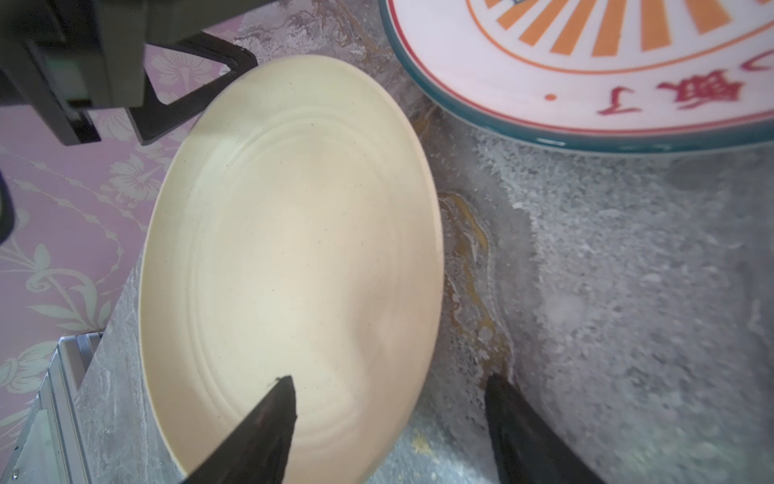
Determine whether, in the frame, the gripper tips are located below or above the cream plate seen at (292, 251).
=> Below
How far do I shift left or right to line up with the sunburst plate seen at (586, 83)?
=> Right: 68 mm
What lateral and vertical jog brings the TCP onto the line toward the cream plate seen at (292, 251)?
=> Left: 53 mm, up: 15 mm
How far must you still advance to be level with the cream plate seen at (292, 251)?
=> About 66 mm
